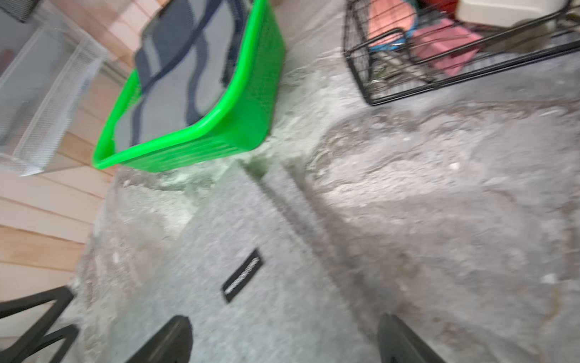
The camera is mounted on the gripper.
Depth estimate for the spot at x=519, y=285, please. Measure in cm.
14.8
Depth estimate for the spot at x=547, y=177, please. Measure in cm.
16.2
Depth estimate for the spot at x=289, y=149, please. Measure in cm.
31.2
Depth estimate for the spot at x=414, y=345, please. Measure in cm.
7.2
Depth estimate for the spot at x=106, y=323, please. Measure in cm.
39.6
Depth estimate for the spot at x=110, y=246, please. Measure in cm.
50.2
